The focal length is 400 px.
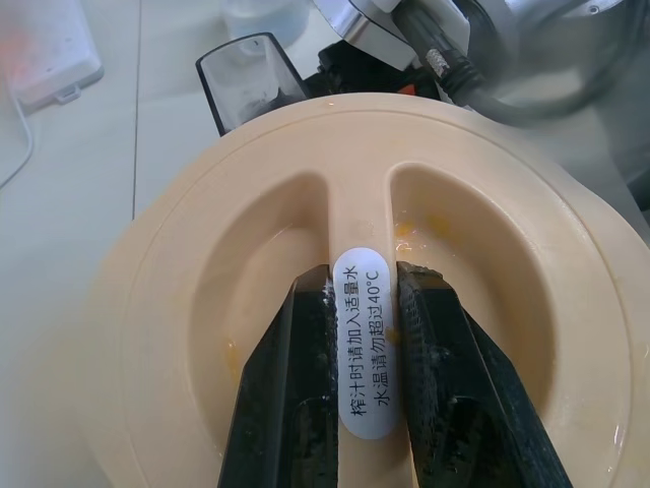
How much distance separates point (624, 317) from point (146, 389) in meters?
0.112

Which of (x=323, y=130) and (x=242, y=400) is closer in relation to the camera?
(x=242, y=400)

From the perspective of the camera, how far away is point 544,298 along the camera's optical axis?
98 millimetres

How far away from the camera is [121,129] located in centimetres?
36.1

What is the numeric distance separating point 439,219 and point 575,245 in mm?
35

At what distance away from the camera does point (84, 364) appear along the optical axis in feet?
0.325

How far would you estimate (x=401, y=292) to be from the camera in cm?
8.6

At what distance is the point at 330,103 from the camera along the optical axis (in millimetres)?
123

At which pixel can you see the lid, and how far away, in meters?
(203, 305), 0.106 meters

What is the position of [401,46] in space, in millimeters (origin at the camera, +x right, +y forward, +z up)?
(30, 156, 77)

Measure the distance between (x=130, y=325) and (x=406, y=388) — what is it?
68 millimetres

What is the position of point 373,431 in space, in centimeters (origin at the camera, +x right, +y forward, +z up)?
(1.0, 7.9, -3.7)

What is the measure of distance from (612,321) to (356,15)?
0.128 m

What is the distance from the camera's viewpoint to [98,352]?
0.099 m

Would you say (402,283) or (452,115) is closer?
(402,283)

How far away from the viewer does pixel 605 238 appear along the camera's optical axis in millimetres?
97

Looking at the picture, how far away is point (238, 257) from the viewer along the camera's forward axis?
0.374 feet

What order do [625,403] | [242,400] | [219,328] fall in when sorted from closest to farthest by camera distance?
[242,400] < [625,403] < [219,328]
